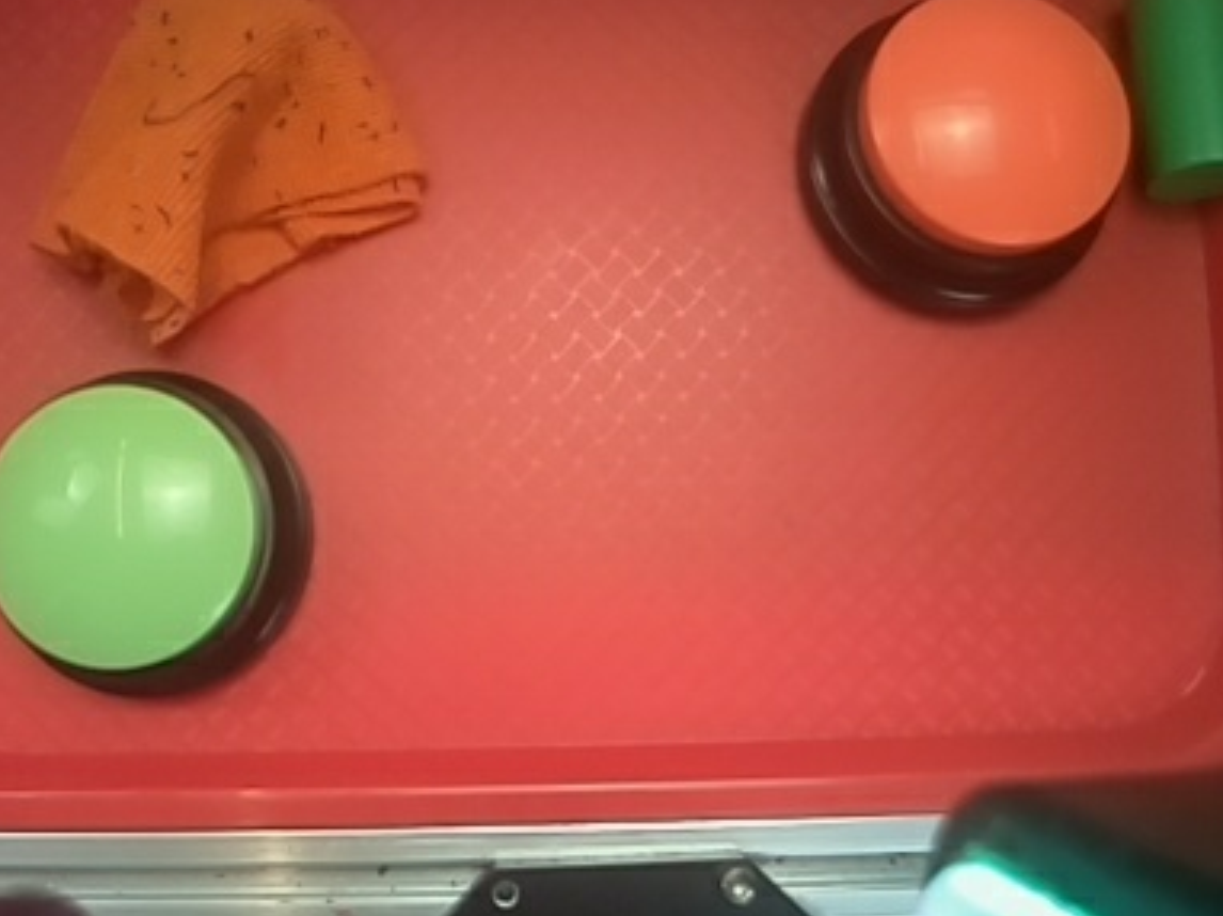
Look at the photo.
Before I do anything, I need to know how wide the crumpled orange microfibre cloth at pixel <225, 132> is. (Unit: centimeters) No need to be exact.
10 cm
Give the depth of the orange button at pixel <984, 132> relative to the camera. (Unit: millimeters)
268 mm
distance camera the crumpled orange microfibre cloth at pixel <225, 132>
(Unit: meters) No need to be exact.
0.27 m
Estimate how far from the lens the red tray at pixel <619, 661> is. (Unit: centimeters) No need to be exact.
30 cm
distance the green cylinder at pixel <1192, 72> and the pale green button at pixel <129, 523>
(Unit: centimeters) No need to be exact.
31 cm
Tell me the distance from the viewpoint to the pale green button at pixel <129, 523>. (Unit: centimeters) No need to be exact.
26 cm
